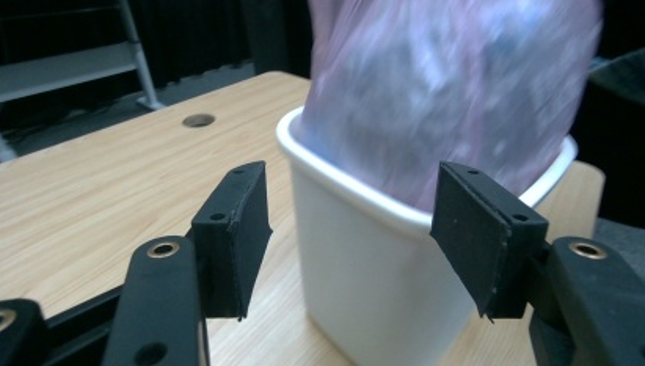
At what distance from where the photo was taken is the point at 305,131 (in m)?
0.18

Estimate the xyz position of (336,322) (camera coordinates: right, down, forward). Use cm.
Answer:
(0.9, 9.2, 22.4)

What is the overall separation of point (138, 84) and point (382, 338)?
2.53 meters

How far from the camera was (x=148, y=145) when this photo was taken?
0.47m

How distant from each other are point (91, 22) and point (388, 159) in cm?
243.7

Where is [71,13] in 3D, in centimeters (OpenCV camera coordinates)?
(-137.4, -92.8, 186.3)

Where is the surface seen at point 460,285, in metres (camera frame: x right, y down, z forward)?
(0.065, 0.048, 0.159)

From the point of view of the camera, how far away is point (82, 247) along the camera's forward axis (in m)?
0.32

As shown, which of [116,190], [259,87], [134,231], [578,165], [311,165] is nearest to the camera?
[311,165]

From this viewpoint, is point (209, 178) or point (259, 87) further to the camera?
point (259, 87)

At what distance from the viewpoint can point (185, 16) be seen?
237.8 centimetres

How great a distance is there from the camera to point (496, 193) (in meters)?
0.08

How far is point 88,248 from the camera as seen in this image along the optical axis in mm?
315

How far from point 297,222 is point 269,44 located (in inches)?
58.24

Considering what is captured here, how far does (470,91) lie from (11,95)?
2123mm

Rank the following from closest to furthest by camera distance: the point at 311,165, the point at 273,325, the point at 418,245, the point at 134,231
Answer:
1. the point at 418,245
2. the point at 311,165
3. the point at 273,325
4. the point at 134,231

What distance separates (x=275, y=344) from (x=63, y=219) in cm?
26.5

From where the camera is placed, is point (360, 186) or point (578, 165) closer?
point (360, 186)

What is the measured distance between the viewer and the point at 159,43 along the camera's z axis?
230.4cm

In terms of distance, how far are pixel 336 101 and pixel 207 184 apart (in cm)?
28.0

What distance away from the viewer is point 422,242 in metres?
0.13

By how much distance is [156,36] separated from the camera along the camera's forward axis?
7.447 ft
